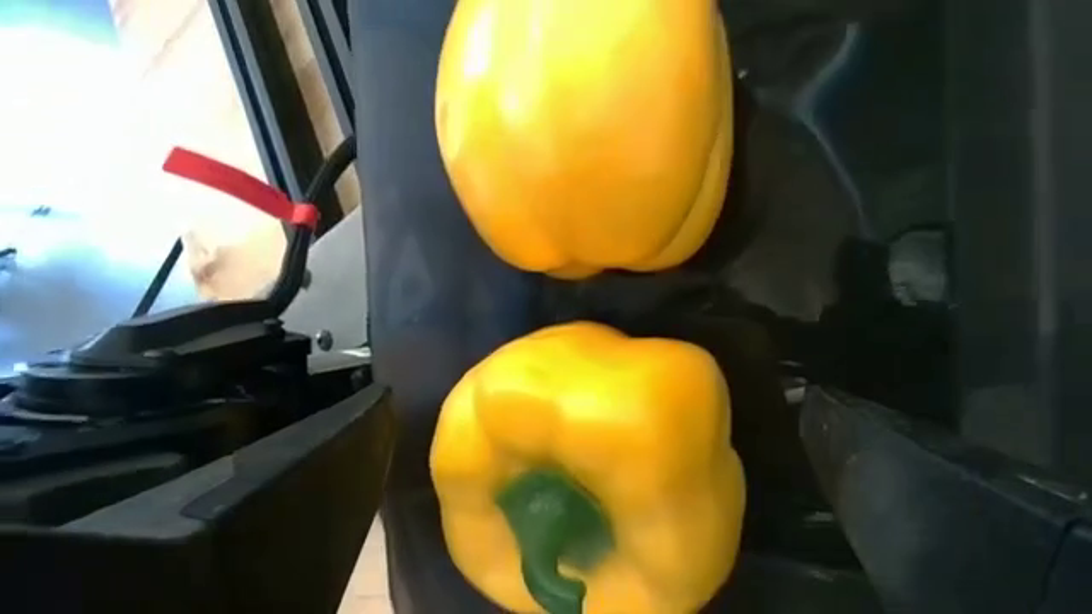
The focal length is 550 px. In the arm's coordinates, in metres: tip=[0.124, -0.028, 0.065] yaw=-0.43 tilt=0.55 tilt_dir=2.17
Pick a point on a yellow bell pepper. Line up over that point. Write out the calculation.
Yellow bell pepper: pixel (589, 469)
Going straight down, the gripper lands at: (601, 408)
Gap right in the image ~ -0.002 m
Gap up in the image ~ -0.012 m
Image right, in the arm's axes = (cos(yaw), sin(yaw)) = (cos(-0.43), sin(-0.43)) = (0.909, -0.417)
Image up, in the arm's axes = (-sin(yaw), cos(yaw)) = (0.417, 0.909)
Move = gap right * image right + gap up * image up = -0.002 * (0.909, -0.417) + (-0.012) * (0.417, 0.909) = (-0.007, -0.010) m
Target = tip + move = (0.124, -0.028) + (-0.007, -0.010) = (0.117, -0.038) m
Distance to move = sqrt((-0.007)**2 + (-0.010)**2) = 0.012 m
Already lined up (within 0.02 m)? 0.012 < 0.02, so yes
